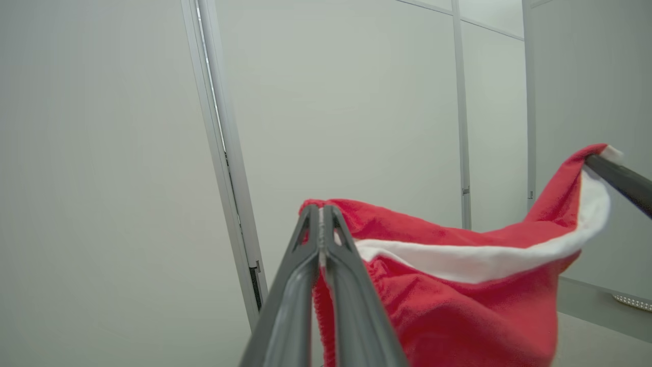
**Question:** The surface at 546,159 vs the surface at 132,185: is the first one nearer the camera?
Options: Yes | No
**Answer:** No

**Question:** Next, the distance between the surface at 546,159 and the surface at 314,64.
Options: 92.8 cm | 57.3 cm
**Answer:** 92.8 cm

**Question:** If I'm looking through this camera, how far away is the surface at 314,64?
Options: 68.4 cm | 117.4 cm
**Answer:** 68.4 cm

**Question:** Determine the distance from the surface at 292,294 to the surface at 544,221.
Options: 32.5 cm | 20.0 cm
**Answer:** 20.0 cm

